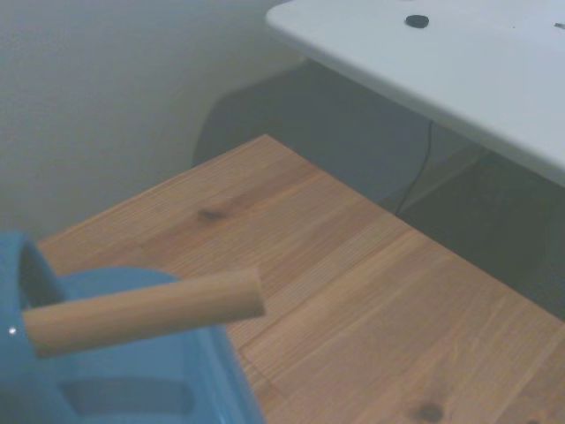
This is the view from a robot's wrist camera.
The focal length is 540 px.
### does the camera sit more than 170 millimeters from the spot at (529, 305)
yes

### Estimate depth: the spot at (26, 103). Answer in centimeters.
66.8

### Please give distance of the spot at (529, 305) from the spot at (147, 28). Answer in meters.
0.572

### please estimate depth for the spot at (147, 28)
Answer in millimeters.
718

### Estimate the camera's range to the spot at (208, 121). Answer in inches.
34.4

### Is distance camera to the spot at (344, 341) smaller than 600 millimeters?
yes

